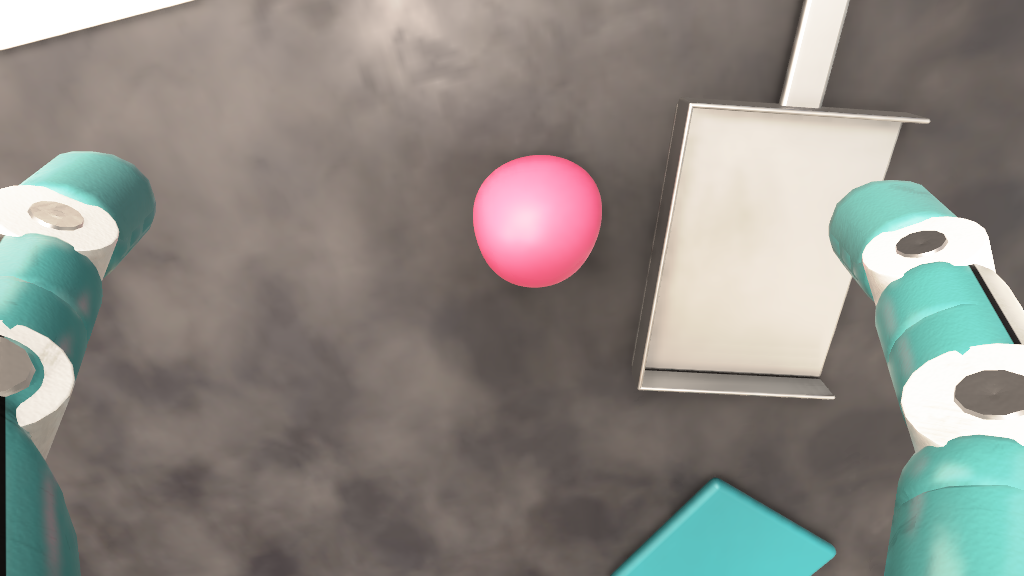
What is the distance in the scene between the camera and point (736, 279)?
268mm

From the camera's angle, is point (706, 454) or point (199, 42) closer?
point (199, 42)

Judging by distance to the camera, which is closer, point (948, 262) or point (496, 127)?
point (948, 262)

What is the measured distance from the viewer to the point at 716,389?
27.5 cm

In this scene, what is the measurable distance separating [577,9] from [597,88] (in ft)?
0.10

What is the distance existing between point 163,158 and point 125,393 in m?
0.12

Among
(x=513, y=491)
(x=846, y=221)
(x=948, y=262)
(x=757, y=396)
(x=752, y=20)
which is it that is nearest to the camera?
(x=948, y=262)

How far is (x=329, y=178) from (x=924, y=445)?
0.23m

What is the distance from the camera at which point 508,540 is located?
334 millimetres

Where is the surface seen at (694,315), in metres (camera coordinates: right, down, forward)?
(0.081, 0.012, 0.275)

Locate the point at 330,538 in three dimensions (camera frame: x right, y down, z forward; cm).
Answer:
(-9.8, 13.5, 33.2)

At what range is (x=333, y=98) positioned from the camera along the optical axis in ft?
0.78

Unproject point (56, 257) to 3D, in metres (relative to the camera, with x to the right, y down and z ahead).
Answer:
(-0.061, -0.004, 0.083)

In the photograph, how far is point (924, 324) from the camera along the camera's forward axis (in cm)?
8.0

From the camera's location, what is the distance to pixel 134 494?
1.041 feet

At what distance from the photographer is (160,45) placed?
0.23 m

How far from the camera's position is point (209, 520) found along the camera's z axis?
0.33m

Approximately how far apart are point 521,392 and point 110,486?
217 millimetres

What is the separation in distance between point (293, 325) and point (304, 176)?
0.229 ft

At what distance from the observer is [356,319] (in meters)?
0.28

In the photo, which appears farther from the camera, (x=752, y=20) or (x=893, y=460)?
(x=893, y=460)

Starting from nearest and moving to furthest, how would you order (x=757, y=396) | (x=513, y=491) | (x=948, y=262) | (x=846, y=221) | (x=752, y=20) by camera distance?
(x=948, y=262)
(x=846, y=221)
(x=752, y=20)
(x=757, y=396)
(x=513, y=491)

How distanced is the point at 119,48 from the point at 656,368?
0.25m
